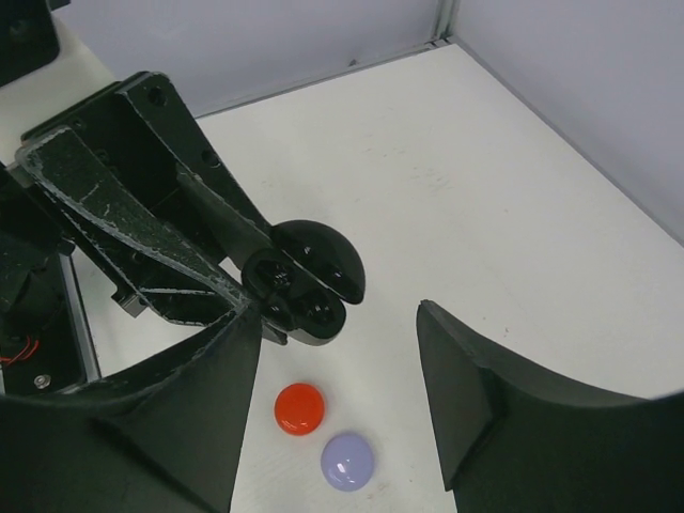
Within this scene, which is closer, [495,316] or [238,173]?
[495,316]

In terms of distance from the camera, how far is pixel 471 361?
89 mm

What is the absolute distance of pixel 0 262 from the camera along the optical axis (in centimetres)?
27.2

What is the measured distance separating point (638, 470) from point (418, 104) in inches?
27.18

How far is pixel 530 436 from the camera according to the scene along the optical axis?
0.06 meters

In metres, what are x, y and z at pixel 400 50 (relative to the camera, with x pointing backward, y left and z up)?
(-0.828, -0.113, 0.418)

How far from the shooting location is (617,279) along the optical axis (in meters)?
0.51

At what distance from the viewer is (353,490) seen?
1.211 ft

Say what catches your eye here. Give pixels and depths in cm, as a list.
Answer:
- charging case [304,305]: 17.0 cm

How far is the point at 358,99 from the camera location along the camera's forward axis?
0.67 meters

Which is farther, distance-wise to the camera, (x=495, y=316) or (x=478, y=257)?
(x=478, y=257)

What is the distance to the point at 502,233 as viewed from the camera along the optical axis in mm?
543

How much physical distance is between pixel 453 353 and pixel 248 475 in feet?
1.15

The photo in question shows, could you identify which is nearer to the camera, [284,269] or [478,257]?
[284,269]

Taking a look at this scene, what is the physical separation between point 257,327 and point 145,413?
7.7 centimetres

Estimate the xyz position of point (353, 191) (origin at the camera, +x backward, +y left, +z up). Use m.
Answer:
(-0.566, -0.013, 0.092)

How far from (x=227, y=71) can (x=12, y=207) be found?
20.42 inches

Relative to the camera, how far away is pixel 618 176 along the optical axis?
62.1cm
